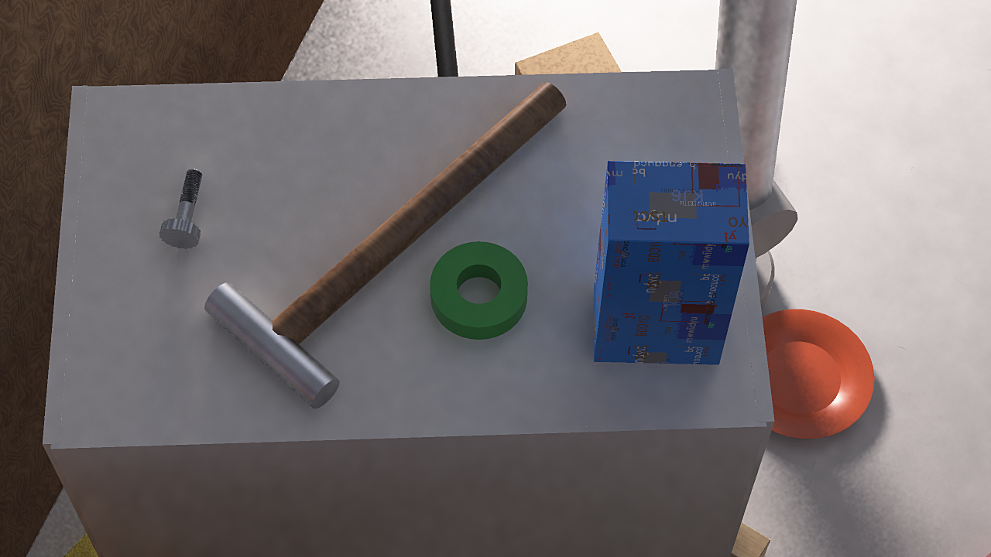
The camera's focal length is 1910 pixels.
Of the surface at (195, 536) and the plate at (815, 374), the shallower in depth is the surface at (195, 536).
The distance separating the hammer at (372, 256) and the bolt at (182, 223) is roughly 0.14 meters.
The estimated depth of the surface at (708, 138) from the camera is 1.44 meters.
distance from the surface at (41, 449) to the plate at (815, 374) is roughly 0.86 meters
Seen from the camera, the surface at (41, 449) lies at a depth of 2.13 meters.
The estimated depth of the hammer at (372, 256) from the camera is 1.36 meters.
